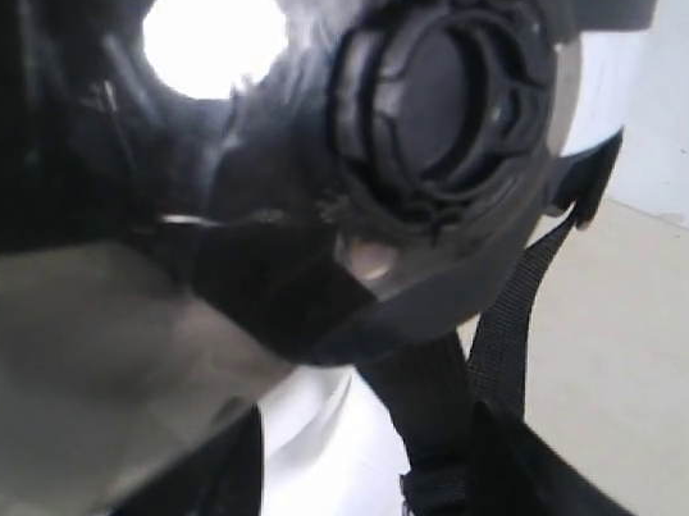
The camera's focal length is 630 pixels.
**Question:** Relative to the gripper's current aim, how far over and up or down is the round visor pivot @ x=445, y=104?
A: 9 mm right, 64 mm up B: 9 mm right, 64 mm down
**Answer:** A: 9 mm right, 64 mm up

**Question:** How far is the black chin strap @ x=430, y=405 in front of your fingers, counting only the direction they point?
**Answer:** 24 mm.

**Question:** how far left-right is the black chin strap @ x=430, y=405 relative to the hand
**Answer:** 15 mm right.

